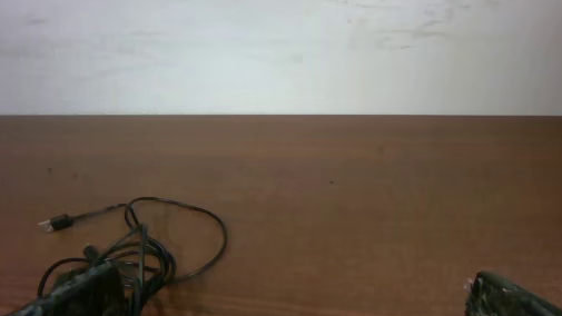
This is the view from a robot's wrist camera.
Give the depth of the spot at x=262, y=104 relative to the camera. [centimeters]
~63.8 cm
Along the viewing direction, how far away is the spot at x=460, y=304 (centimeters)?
~27.9 cm
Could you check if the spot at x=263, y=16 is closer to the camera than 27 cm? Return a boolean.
false
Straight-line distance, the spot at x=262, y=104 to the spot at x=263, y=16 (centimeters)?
~14.7 cm
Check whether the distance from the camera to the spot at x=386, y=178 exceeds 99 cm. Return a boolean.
false
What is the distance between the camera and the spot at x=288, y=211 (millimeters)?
~398 mm
